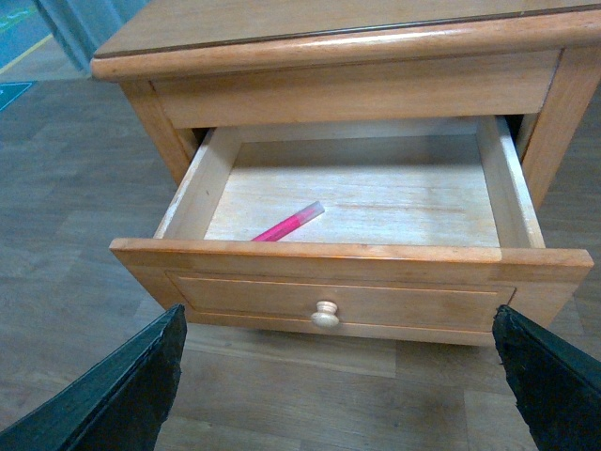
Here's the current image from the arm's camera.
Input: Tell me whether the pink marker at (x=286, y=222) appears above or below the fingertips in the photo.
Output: Above.
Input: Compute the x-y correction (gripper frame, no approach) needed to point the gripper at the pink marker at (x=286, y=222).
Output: Left by 0.025 m / down by 0.140 m.
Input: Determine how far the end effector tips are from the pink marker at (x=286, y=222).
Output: 0.337 m.
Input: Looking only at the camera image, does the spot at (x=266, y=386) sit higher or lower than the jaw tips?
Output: Lower.
